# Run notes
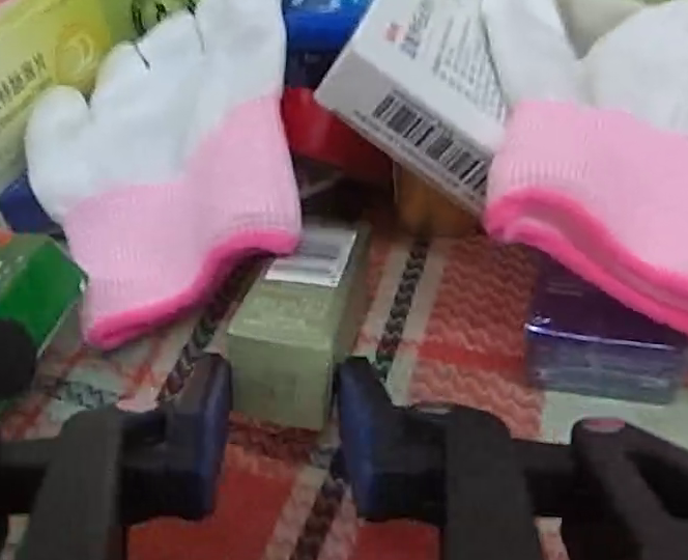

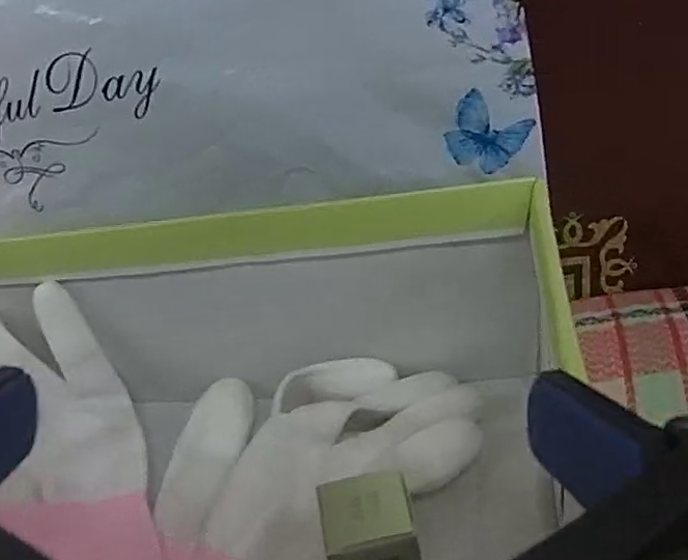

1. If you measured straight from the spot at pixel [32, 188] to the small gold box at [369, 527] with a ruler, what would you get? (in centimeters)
roughly 25.7 cm
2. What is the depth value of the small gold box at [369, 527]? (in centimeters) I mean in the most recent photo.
Roughly 18.2 cm from the viewpoint.
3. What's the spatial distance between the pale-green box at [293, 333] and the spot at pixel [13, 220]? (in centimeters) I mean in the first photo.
~16.1 cm
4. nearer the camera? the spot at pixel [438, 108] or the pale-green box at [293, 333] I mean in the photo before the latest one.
It's the pale-green box at [293, 333].
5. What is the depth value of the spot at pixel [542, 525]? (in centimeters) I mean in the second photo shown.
24.1 cm or so.
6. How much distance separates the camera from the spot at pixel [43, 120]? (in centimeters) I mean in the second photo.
Somewhere near 33.3 cm.
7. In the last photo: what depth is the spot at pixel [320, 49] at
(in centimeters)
Somewhere near 30.1 cm.
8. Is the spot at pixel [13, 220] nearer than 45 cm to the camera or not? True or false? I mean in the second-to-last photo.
True
